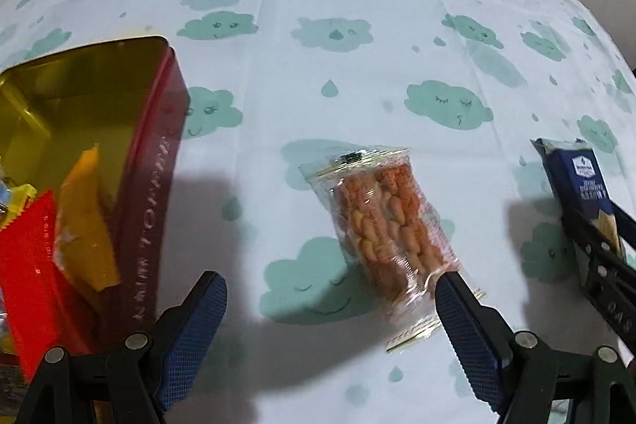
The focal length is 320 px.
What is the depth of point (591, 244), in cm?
14.9
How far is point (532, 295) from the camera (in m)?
0.164
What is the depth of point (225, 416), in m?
0.121
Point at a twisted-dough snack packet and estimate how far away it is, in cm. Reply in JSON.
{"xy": [385, 221], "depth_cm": 15.3}
